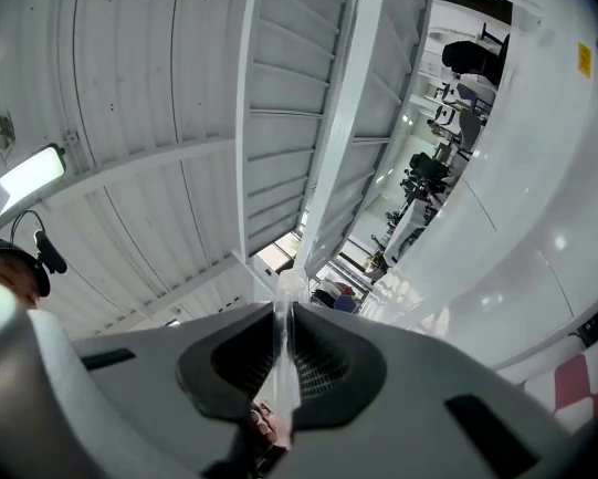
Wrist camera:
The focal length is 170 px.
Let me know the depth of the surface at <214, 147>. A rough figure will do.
1235 millimeters

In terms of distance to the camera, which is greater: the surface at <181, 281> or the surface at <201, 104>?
The surface at <181, 281>

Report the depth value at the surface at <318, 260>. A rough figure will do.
1024 millimeters

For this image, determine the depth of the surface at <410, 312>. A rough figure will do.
432 millimeters

